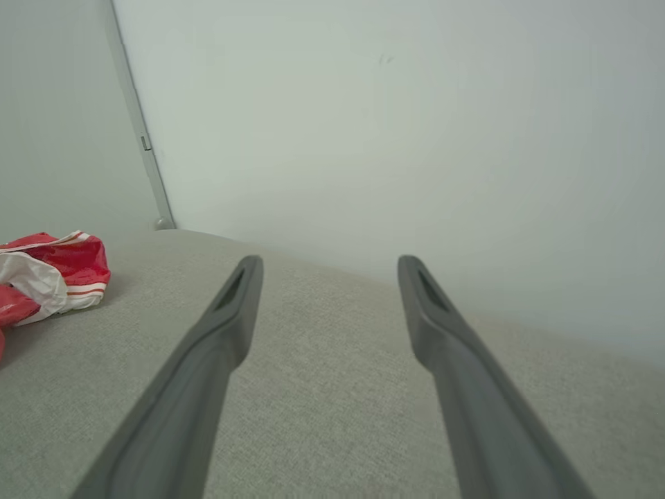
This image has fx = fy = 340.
Input: How far away from the viewer does point column 410, row 181 sit, in inches?
Output: It's 20.3 inches away.
Input: I need to know: is the back wall at column 437, row 138 nearer the camera than point column 417, row 274 is? Yes or no?
Output: No
Input: At what distance from the camera does point column 302, row 393 appear, in inches?
Output: The camera is 10.2 inches from point column 302, row 393.
Input: How much distance separates the camera from point column 214, row 348, in inches?
Output: I'd say 2.9 inches.
Input: Can you tell how far point column 75, row 423 is from the camera, in inches?
Output: Its depth is about 9.5 inches.
